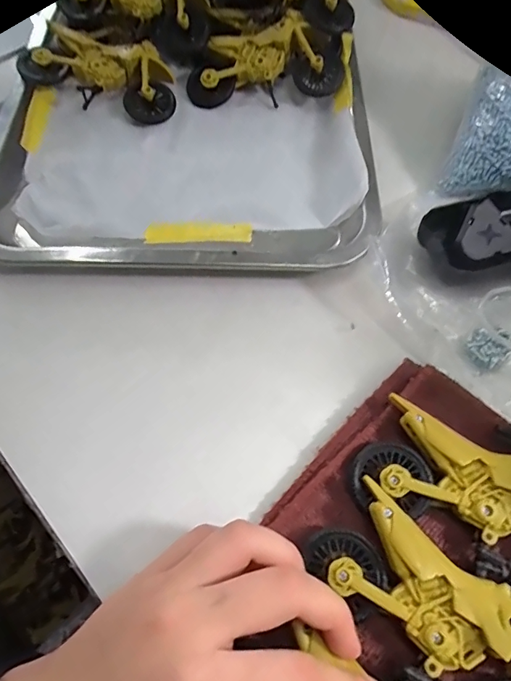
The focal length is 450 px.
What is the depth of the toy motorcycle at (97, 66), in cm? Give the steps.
Endpoints: (28, 52), (174, 107)
True size ≈ 12.5 cm
Apparent size = √((174 − 28)² + (107 − 52)²) = 156 px
Depth = focal length × true size / apparent size = 450 × 12.5 / 156 = 36.1 cm
